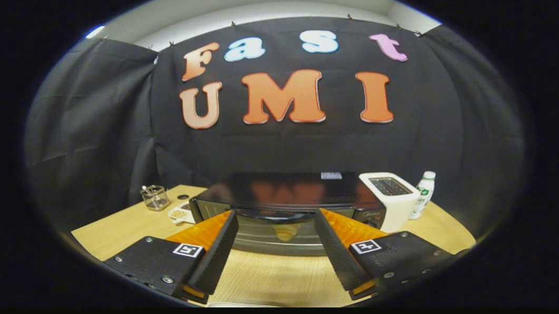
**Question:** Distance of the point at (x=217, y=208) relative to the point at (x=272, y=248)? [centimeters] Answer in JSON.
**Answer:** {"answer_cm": 16.1}

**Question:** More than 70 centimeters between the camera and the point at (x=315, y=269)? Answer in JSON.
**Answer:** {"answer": false}

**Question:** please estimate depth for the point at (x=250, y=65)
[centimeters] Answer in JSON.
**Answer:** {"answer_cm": 75.1}

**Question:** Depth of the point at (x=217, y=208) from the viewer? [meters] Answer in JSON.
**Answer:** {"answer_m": 0.301}

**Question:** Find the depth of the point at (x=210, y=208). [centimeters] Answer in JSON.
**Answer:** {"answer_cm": 30.4}

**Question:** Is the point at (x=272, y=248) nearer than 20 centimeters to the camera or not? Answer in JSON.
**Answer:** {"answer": false}

